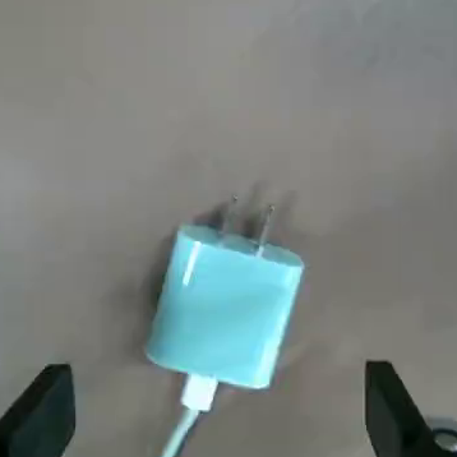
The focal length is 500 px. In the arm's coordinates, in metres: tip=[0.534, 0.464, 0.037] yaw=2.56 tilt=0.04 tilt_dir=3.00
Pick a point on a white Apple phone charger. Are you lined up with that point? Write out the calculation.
White Apple phone charger: pixel (224, 303)
Spot straight below the gripper: (223, 361)
Offset right in the image ~ 0.001 m
Offset up in the image ~ 0.020 m
Image right, in the arm's axes = (cos(yaw), sin(yaw)) = (cos(2.56), sin(2.56)) = (-0.836, 0.549)
Image up, in the arm's axes = (-sin(yaw), cos(yaw)) = (-0.549, -0.836)
Move = offset right * image right + offset up * image up = 0.001 * (-0.836, 0.549) + 0.020 * (-0.549, -0.836) = (-0.012, -0.016) m
New position = tip + move = (0.534, 0.464) + (-0.012, -0.016) = (0.522, 0.448) m
Length of the move = sqrt((-0.012)**2 + (-0.016)**2) = 0.02000 m
Lined up (within 0.02 m)? 0.02000 >= 0.02, so no
